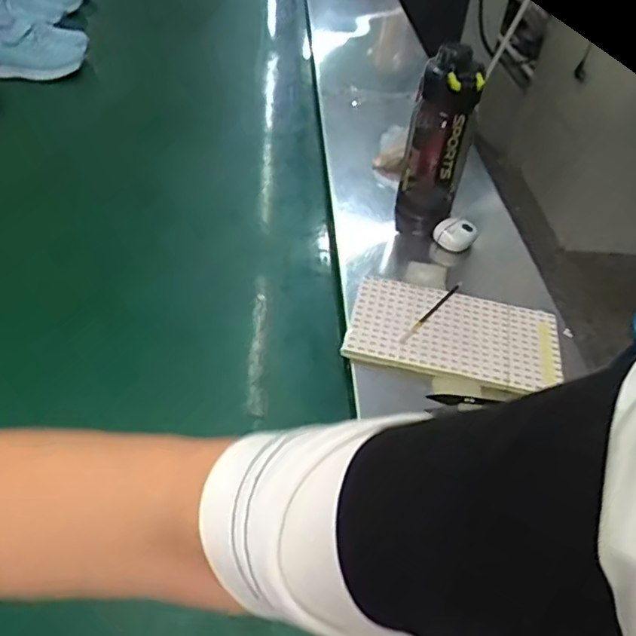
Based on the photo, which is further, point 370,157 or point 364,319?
point 370,157

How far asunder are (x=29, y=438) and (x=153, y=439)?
0.173 feet

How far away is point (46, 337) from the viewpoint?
2.310 ft

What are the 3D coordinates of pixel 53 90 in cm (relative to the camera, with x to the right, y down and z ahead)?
(-47.0, -40.4, 105.0)

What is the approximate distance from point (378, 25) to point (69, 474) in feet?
7.893

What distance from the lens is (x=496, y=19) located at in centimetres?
205.2

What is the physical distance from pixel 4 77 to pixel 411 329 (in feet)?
2.857

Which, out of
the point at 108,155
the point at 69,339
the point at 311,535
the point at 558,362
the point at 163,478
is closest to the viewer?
the point at 311,535

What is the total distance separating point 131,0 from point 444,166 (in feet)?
4.287

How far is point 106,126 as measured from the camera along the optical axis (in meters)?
1.103

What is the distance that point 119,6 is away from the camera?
160.1 centimetres

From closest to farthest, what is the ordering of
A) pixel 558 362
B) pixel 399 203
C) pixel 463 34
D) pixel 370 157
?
pixel 558 362 < pixel 399 203 < pixel 370 157 < pixel 463 34

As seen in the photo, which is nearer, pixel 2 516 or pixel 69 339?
pixel 2 516

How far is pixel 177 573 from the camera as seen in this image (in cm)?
25.0

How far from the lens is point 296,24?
1.550m

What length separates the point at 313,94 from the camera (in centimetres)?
114.1

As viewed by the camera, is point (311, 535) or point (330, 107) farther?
point (330, 107)

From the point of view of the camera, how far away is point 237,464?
9.58 inches

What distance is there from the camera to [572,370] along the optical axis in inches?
22.72

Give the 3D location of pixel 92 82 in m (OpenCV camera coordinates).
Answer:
(-0.412, -0.430, 1.077)

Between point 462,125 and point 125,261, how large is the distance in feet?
1.362

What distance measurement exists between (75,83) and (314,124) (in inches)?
17.64

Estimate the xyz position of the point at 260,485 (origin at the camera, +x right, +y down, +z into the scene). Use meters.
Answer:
(-0.022, 0.064, 0.226)
